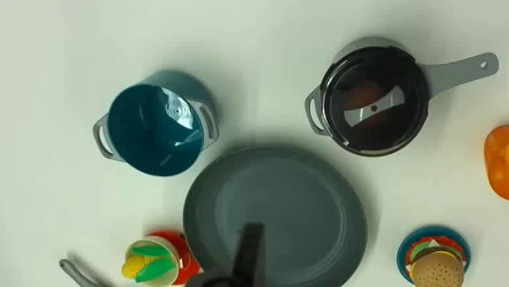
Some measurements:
In the real world, how wide is the lid located at (x=373, y=87), in cm? 11.1
